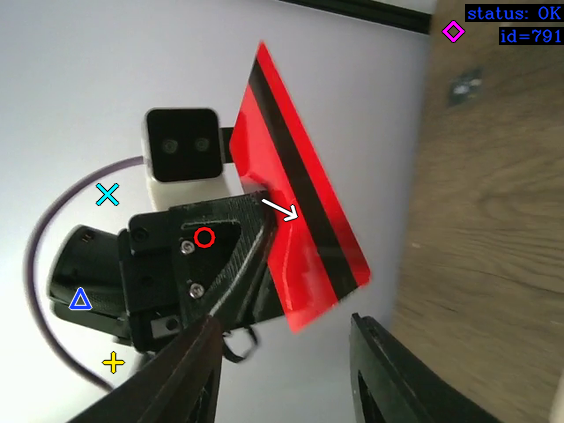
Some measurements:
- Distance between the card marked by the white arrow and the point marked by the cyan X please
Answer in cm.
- 65.9 centimetres
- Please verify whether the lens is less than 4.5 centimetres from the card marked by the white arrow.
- No
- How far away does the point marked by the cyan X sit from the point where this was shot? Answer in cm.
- 67.3 centimetres
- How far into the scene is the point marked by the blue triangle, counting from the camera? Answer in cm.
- 23.5 centimetres
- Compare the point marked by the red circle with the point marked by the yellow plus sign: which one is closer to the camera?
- The point marked by the red circle
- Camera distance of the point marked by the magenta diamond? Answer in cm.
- 61.2 centimetres
